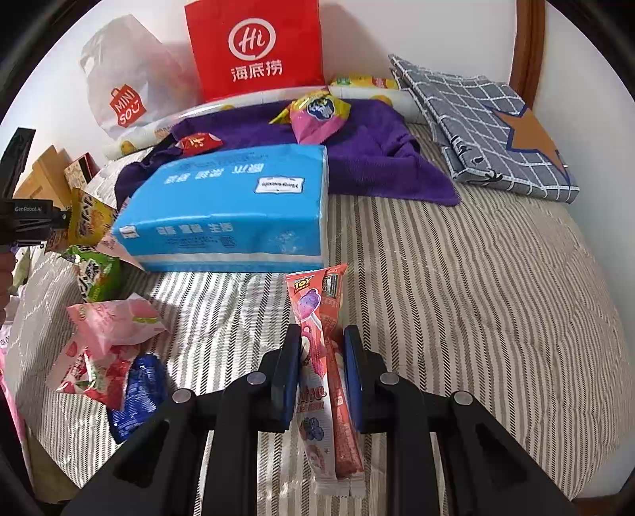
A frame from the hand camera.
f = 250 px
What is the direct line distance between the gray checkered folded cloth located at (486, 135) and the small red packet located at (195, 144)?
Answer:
15.9 inches
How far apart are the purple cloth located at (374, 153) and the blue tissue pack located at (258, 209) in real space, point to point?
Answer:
6.9 inches
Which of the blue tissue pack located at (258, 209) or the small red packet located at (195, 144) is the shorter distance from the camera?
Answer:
The blue tissue pack
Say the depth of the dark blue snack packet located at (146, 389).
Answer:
4.1 inches
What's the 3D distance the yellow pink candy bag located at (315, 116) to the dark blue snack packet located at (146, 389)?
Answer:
11.8 inches
